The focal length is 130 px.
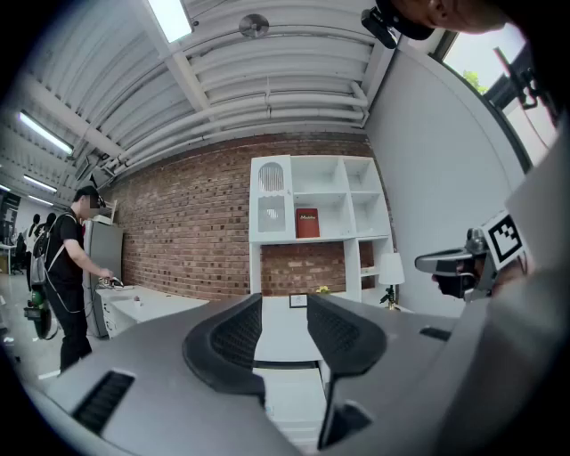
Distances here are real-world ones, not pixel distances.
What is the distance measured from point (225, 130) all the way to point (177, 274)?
67.73 inches

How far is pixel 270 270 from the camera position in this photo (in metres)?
1.13

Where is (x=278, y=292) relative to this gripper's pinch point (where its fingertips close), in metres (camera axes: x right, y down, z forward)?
(-0.058, 0.508, 0.977)

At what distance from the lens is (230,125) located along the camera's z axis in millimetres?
1326

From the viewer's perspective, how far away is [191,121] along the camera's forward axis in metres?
1.07

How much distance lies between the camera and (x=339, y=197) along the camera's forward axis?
0.98 metres

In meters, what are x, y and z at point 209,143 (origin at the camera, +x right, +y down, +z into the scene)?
(-0.991, -1.115, 1.492)

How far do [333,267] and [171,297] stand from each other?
63.03 inches

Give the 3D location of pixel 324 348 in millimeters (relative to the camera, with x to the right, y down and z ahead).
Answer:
(31, 94, 81)

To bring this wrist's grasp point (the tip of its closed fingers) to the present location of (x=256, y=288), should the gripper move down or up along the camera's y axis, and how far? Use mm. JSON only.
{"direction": "down", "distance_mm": 372}

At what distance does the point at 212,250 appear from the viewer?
1.19 metres

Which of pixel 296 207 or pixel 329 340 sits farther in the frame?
pixel 296 207

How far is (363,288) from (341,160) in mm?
1093

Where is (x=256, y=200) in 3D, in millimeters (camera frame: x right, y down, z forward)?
(-187, -183, 906)

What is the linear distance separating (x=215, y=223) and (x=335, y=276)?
48.06 inches

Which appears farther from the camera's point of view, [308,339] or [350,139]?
[350,139]

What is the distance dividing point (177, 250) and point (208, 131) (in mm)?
1469

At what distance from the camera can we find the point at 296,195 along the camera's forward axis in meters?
0.94

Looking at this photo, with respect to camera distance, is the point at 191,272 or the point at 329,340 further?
the point at 191,272

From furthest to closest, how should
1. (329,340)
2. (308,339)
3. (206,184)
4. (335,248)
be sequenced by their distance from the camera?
1. (206,184)
2. (335,248)
3. (308,339)
4. (329,340)

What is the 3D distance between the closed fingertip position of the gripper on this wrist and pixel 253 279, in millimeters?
815

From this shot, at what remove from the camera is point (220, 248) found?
1194 mm

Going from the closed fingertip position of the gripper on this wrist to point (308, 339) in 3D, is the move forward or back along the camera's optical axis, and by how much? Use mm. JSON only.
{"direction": "forward", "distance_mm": 421}

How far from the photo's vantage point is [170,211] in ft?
4.32

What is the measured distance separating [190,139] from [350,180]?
1985 millimetres

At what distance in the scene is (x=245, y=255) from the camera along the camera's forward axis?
1.17 m

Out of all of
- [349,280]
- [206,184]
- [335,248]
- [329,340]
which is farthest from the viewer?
[206,184]
